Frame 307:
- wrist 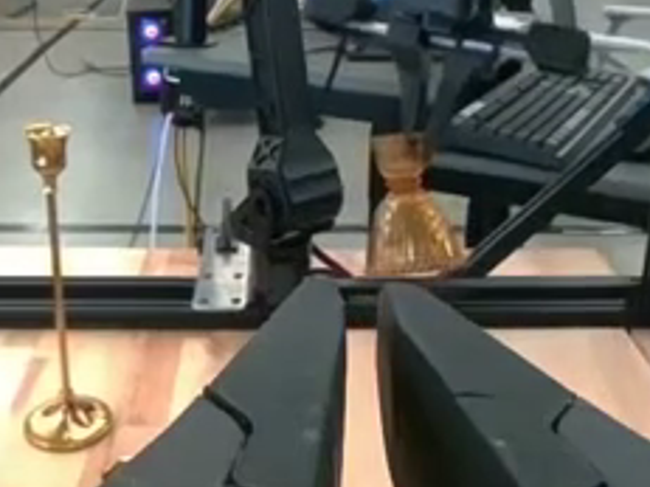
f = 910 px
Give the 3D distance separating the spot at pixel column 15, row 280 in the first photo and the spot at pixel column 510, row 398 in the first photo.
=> 71.6 centimetres
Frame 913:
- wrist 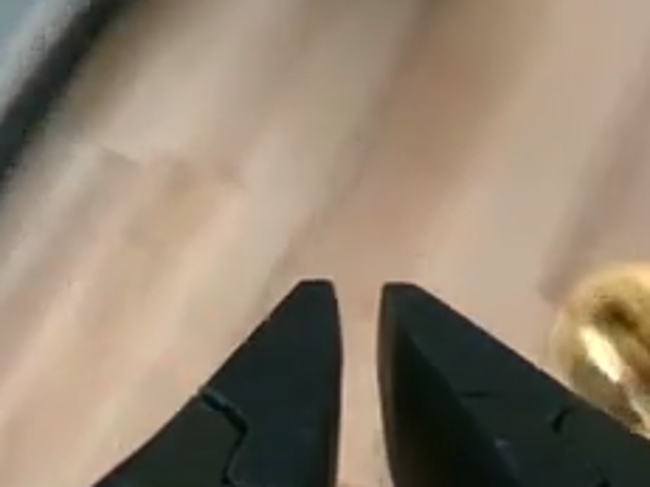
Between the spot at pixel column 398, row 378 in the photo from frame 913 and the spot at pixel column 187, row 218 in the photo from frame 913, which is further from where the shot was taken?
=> the spot at pixel column 187, row 218 in the photo from frame 913
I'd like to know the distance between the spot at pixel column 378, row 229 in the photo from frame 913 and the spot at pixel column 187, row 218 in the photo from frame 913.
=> 8.2 centimetres
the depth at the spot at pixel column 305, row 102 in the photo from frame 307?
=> 74.3 centimetres
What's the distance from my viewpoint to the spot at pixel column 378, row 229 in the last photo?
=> 37.6 centimetres
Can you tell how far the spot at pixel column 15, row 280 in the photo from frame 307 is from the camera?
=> 74.0 centimetres
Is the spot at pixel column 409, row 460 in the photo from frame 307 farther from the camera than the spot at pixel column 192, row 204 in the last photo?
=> no
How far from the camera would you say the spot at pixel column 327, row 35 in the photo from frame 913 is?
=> 41.0 centimetres
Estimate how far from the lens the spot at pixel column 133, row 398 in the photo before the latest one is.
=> 62.8 centimetres
